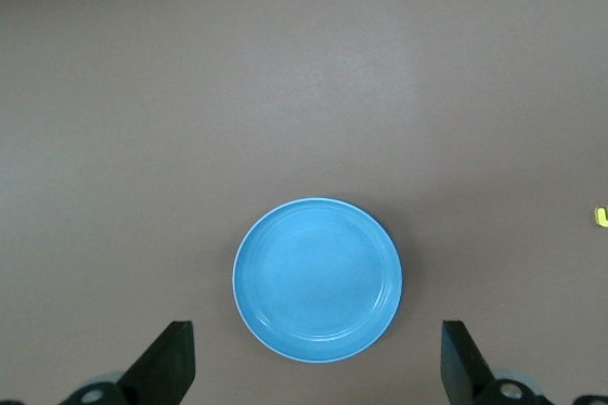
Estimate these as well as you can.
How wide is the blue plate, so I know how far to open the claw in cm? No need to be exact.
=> 20 cm
